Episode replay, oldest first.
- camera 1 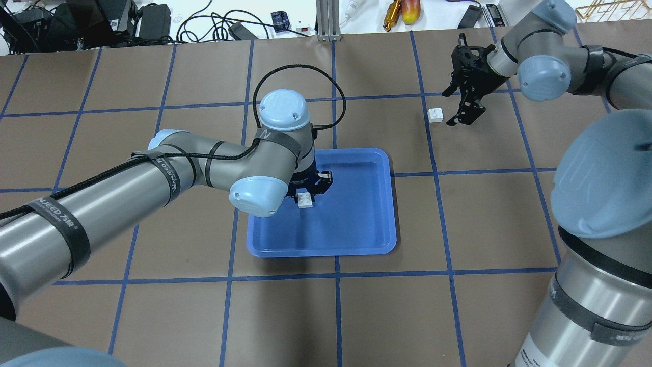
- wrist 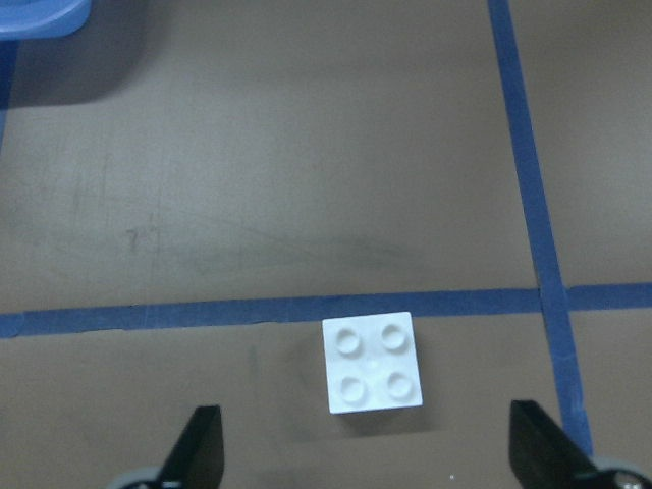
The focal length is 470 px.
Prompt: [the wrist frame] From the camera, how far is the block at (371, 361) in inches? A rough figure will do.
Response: 6 in

